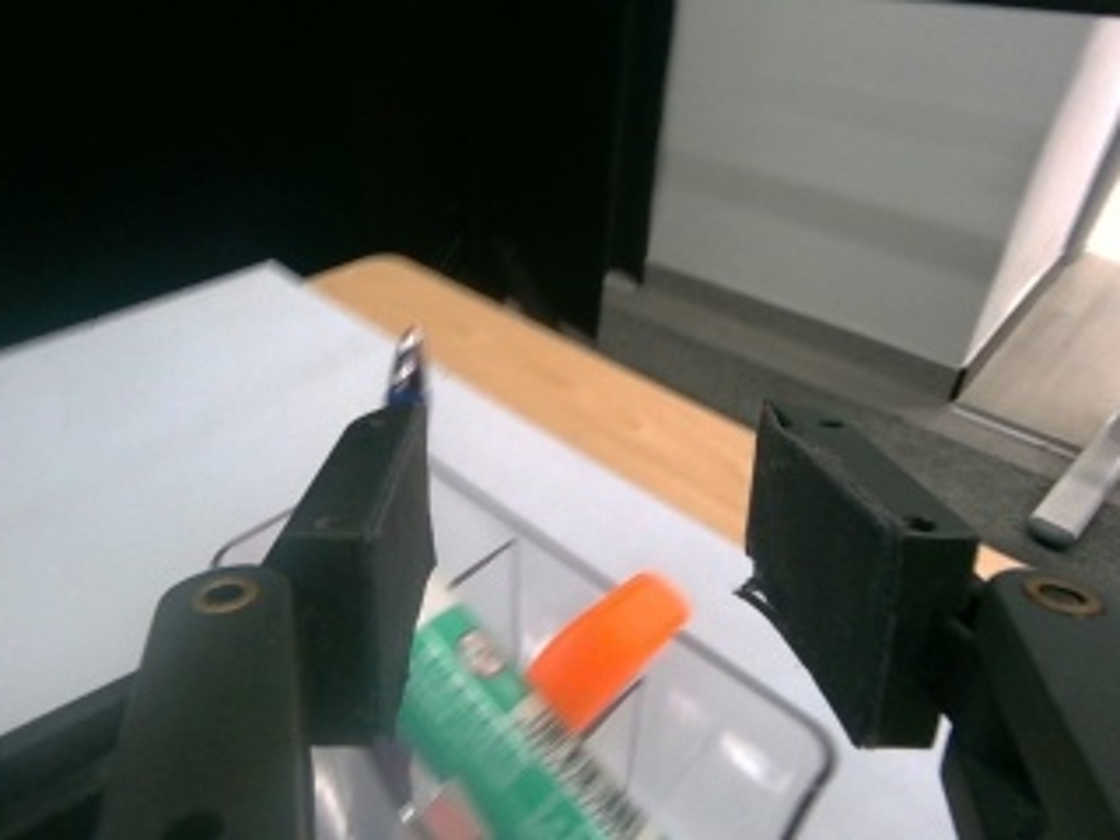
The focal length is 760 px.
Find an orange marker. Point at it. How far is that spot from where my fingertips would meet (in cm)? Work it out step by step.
Where the fingertips would meet: pixel (583, 462), depth ≈ 11.2 cm
Orange marker: pixel (600, 652), depth ≈ 14.7 cm
Forward = object depth − fingertip depth = 14.7 − 11.2 = 3.5 cm
Right of the fingertips ≈ 0.6 cm
Down from the fingertips ≈ 3.9 cm
Distance = √(forward² + right² + down²) = √(3.5² + 0.6² + 3.9²) = 5.3 cm
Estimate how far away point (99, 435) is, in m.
0.379
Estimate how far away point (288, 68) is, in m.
1.199
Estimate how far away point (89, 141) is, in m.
1.003
